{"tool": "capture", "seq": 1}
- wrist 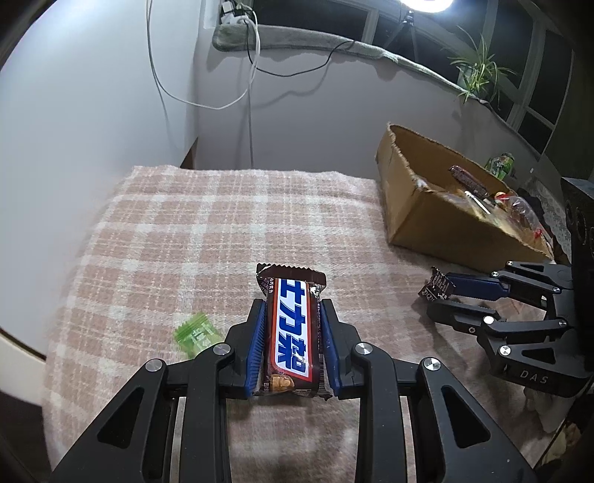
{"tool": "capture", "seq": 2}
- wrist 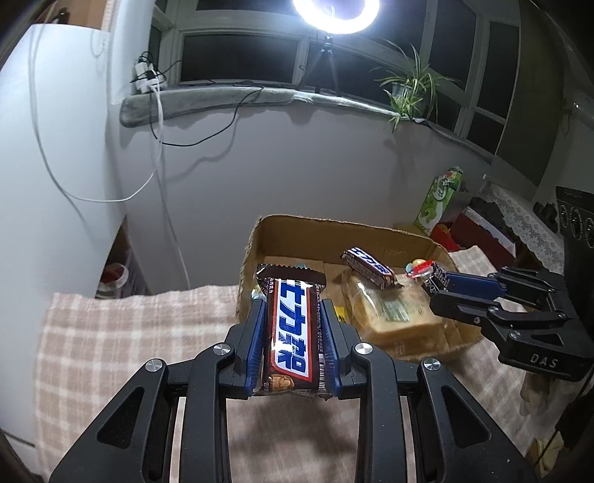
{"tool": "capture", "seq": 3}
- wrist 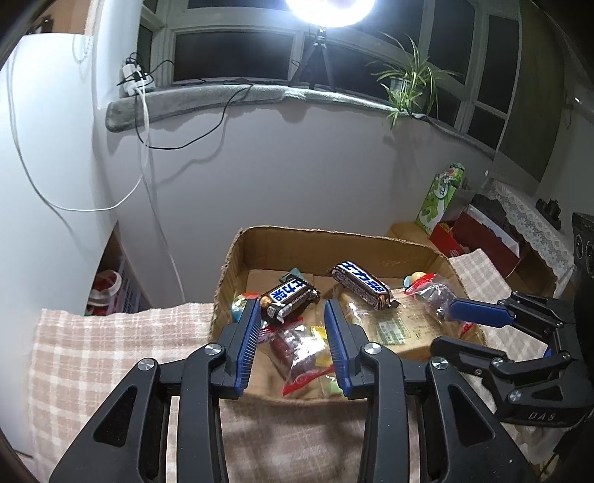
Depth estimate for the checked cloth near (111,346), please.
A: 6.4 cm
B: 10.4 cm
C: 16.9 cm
C

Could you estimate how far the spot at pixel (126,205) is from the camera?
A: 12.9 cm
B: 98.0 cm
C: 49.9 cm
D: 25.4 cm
C

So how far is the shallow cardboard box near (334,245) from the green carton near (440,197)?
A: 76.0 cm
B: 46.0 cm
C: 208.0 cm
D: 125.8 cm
A

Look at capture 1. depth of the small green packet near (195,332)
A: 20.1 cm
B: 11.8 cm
B

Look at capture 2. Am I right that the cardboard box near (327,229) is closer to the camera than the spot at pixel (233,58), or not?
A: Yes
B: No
A

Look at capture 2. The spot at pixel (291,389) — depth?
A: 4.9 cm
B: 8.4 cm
B

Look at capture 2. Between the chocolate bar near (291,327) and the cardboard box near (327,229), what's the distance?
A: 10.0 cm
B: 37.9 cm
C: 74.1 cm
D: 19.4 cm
D

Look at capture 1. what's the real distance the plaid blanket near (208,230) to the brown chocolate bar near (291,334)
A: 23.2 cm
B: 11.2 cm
B

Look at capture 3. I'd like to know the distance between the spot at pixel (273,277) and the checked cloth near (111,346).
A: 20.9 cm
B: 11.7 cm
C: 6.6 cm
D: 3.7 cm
A

